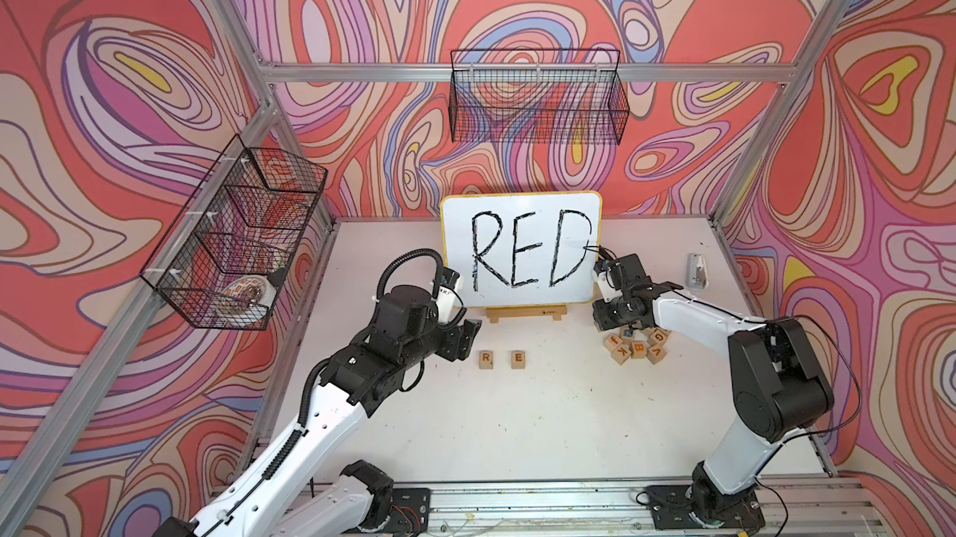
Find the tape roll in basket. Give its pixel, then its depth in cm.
(257, 288), 72.9 cm
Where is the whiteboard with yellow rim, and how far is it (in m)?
(506, 249), 0.914 m
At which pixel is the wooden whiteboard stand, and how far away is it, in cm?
(493, 314), 96.7 cm
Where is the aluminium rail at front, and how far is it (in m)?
(788, 509), 0.667 m
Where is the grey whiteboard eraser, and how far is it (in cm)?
(697, 266), 108.6 cm
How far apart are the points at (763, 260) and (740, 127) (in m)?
0.347
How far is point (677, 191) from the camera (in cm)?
120.8
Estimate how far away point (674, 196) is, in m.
1.218
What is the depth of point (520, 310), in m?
0.956
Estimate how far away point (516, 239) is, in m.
0.903
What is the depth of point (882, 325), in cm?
72.1
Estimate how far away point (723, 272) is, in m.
1.104
